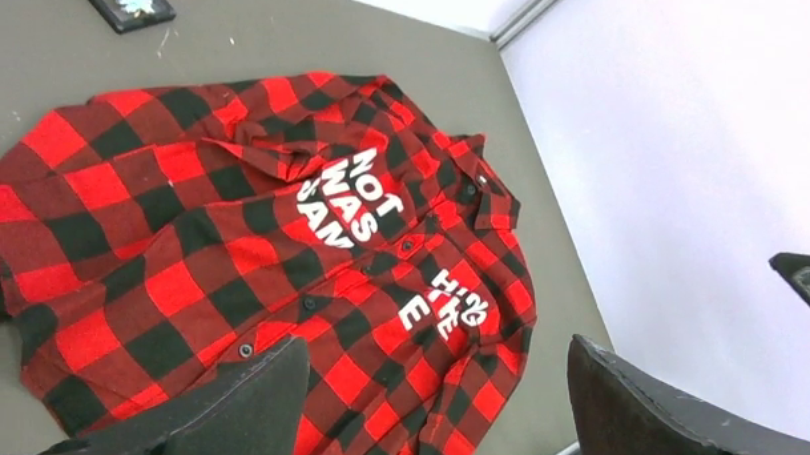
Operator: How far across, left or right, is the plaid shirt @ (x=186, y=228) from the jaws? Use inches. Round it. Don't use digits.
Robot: Nine inches left.
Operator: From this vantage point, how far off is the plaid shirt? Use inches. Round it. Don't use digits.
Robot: Eighteen inches.
